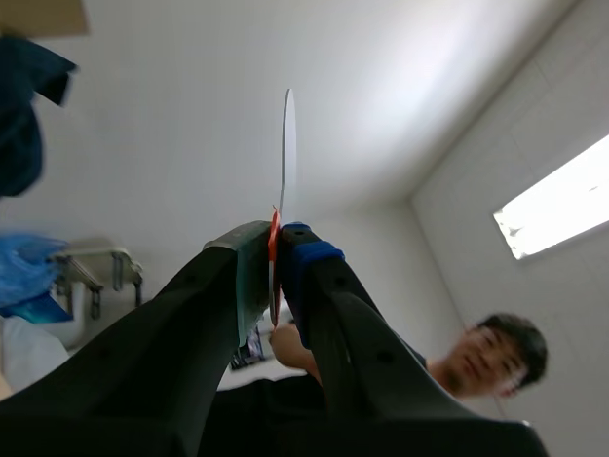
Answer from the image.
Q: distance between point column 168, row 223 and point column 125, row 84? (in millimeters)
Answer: roughly 948mm
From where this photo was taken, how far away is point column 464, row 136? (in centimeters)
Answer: roughly 198.5cm
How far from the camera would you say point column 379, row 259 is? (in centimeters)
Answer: roughly 250.9cm
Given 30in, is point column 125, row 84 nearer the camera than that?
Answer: no
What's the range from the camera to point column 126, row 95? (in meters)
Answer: roughly 1.151m
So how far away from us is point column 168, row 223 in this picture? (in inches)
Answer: roughly 77.1in
